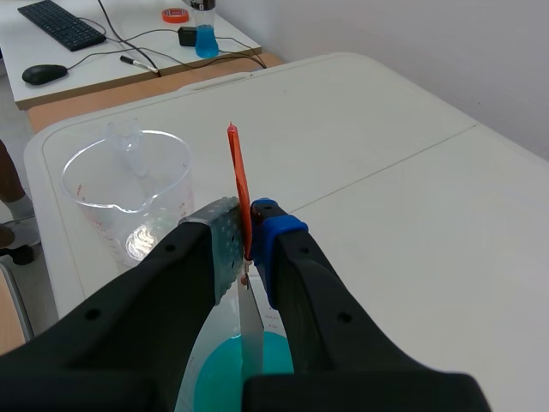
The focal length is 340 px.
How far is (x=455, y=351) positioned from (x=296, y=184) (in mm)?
213

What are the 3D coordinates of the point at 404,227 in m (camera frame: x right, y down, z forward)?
(0.126, 0.024, 0.339)

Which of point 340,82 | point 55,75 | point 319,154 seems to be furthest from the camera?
point 55,75

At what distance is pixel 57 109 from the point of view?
793 mm

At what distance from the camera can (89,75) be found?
887 mm

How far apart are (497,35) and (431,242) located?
0.41 meters

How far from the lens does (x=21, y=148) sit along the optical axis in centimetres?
170.2

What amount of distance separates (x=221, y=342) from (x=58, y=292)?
0.14 metres

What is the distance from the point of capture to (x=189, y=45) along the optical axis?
1.03m

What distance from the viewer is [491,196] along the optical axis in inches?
14.78

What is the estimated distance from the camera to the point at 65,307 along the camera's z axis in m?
0.26

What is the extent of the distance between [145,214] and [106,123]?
233mm

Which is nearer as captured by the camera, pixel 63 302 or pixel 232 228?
pixel 232 228

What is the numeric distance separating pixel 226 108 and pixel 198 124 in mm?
51

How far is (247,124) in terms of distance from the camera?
43.9 cm

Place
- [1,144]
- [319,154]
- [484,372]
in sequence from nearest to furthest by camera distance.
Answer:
[484,372], [319,154], [1,144]

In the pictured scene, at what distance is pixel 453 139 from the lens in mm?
443

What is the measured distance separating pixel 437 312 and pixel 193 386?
0.662 feet

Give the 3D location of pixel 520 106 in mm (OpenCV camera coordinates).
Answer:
(387, -157, 532)

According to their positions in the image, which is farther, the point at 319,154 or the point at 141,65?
the point at 141,65

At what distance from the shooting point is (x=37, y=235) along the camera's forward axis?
1.31m

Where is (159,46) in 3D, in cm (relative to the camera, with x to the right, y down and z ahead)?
(-36.6, -48.1, 101.6)

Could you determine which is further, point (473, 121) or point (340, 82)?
point (340, 82)
